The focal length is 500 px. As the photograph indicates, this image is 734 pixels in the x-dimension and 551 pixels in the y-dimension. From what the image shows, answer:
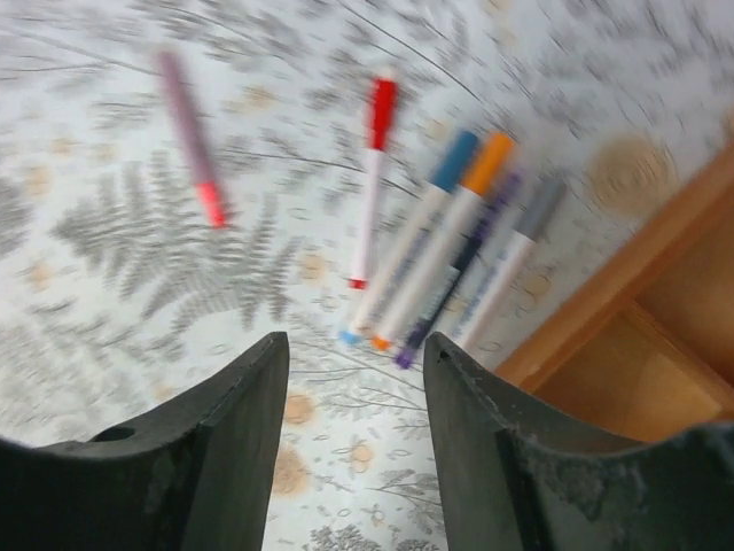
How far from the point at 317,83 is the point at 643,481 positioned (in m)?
0.26

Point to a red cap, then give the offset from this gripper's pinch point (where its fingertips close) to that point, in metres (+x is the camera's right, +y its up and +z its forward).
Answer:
[382, 111], offset (0.011, 0.101, 0.099)

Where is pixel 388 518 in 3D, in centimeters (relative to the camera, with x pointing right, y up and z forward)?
(1.2, -13.6, 27.5)

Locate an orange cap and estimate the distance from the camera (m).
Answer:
(491, 164), 0.238 m

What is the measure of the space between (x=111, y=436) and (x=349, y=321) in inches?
7.76

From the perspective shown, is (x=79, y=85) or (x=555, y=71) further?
(x=79, y=85)

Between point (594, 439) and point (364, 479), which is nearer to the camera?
point (594, 439)

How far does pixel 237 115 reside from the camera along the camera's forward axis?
0.897ft

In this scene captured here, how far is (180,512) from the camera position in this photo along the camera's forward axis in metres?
0.06

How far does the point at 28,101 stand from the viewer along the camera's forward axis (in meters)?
0.30

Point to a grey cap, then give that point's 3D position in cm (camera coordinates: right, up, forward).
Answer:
[541,207], at (8.6, 3.4, 24.7)

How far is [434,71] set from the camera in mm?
252

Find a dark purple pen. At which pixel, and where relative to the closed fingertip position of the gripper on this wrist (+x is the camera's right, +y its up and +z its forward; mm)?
(462, 264), offset (52, 25, 100)

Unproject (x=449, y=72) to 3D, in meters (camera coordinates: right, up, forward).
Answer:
(0.041, 0.102, 0.251)

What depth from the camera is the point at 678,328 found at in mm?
236

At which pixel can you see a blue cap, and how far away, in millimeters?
[458, 156], 245 millimeters

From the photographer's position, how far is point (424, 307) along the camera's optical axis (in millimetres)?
254

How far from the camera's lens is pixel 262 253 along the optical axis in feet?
0.91

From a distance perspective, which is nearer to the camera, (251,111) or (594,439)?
(594,439)

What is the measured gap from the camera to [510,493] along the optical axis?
6.6 cm

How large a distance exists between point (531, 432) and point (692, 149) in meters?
0.22

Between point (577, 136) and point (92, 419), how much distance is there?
0.32m
